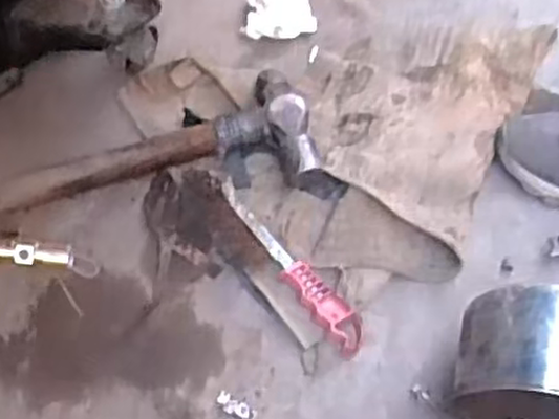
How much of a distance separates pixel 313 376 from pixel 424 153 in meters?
0.23

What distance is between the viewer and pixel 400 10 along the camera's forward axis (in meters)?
0.91

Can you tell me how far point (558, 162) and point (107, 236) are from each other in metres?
0.43

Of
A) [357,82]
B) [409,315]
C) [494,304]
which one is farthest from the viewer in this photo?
[357,82]

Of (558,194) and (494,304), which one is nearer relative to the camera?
(494,304)

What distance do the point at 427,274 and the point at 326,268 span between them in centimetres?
9.1

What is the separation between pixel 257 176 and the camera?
0.77 metres

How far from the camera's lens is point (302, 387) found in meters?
0.67

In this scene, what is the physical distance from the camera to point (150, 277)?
2.342ft

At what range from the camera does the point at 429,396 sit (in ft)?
2.21

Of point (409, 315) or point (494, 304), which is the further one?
point (409, 315)

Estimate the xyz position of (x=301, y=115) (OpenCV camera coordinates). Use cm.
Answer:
(1.9, -8.9, 76.6)

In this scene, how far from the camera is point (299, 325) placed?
0.69m

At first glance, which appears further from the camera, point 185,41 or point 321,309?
point 185,41

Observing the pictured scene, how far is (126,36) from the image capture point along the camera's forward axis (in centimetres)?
74.5

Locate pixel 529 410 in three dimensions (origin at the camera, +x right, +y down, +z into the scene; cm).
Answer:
(21.2, 17.3, 67.6)

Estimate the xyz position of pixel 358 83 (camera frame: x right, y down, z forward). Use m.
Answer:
(0.076, -0.125, 0.800)

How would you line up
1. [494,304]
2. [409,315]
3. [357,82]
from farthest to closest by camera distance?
[357,82], [409,315], [494,304]

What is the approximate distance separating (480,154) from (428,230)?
9.9 centimetres

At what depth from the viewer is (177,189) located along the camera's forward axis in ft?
2.48

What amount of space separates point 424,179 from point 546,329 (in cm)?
19.0

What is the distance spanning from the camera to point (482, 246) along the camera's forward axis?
0.76m

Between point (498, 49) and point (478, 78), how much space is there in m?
0.05
